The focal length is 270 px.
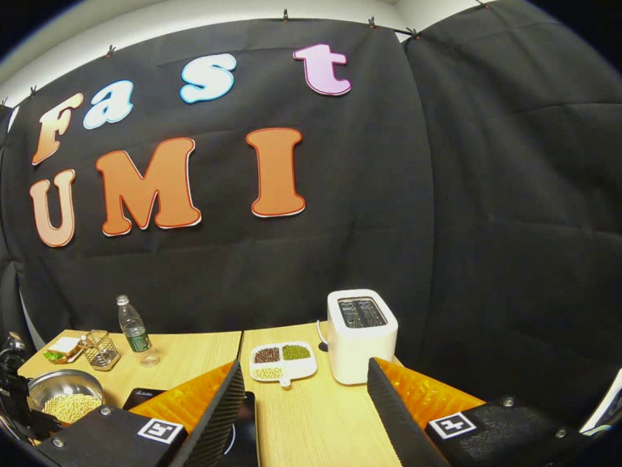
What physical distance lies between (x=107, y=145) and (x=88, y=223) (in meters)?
0.325

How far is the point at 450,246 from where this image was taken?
2.795ft

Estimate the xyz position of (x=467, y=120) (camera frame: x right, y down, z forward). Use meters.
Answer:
(0.564, -0.471, 0.717)

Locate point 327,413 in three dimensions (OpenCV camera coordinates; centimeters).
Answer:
(3.5, 38.1, 37.6)

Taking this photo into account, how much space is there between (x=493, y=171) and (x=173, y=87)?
114.3cm

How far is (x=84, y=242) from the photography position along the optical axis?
66.1cm

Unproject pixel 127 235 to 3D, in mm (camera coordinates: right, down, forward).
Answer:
(-612, -3, 707)

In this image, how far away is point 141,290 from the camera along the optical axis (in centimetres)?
73.5

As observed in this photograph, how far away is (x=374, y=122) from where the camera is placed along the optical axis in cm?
83.5

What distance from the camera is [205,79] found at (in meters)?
0.713

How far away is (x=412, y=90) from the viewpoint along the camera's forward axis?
846mm

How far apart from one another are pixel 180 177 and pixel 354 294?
0.650 meters

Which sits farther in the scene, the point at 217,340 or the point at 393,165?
the point at 393,165

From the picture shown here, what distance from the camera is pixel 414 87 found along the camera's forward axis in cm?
84.6

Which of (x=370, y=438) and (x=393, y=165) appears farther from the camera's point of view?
(x=393, y=165)

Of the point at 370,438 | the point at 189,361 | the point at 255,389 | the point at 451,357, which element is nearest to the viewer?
the point at 370,438

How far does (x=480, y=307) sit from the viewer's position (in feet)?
2.368

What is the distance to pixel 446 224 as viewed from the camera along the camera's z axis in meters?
0.864

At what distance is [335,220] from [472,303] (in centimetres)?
59.6

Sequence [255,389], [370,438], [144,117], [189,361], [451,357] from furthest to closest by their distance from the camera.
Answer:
[451,357], [144,117], [189,361], [255,389], [370,438]

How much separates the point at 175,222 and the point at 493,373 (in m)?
1.242

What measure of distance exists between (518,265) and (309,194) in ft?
2.384
